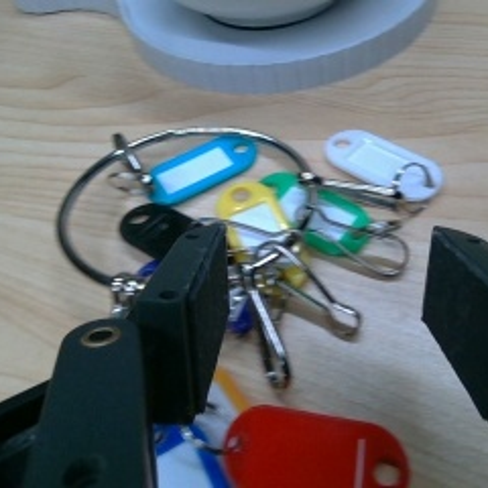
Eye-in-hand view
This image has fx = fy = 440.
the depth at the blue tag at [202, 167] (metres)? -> 0.175 meters.
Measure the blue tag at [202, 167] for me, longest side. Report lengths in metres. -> 0.044 meters.
